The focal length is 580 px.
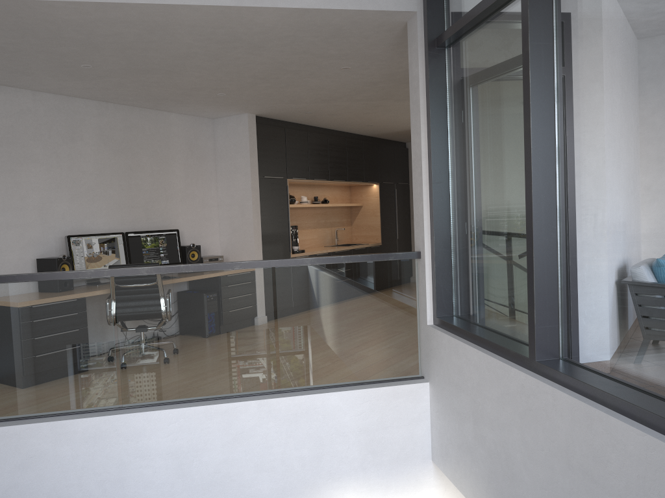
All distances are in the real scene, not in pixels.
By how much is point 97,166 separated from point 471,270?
4354 millimetres

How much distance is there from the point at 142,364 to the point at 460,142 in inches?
97.2

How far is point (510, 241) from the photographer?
311 cm

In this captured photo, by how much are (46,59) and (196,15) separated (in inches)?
63.6

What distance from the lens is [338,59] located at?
4908 millimetres

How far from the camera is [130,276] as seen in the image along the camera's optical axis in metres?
3.63

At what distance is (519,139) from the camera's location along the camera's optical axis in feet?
9.68

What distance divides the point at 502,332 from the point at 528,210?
87cm

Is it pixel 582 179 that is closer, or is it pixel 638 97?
pixel 638 97

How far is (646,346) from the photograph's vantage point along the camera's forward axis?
215cm

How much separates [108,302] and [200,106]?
145 inches

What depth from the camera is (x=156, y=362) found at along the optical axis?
3.69 metres

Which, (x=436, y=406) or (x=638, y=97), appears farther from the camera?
(x=436, y=406)

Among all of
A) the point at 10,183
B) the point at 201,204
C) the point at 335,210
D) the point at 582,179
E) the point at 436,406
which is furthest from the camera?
the point at 335,210

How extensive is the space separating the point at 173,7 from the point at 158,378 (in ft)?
7.66

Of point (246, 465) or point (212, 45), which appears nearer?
point (246, 465)

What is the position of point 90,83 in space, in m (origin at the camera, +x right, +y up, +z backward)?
(-2.27, 1.55, -5.40)

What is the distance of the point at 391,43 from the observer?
452cm

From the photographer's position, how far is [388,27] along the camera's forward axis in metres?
4.12

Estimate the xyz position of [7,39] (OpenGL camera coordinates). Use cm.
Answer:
(-228, 147, -404)

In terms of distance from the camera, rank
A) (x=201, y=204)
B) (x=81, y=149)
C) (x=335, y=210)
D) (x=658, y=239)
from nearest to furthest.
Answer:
(x=658, y=239) < (x=81, y=149) < (x=201, y=204) < (x=335, y=210)

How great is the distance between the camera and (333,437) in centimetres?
384

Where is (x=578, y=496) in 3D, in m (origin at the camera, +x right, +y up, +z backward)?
(1.00, -1.00, -2.33)
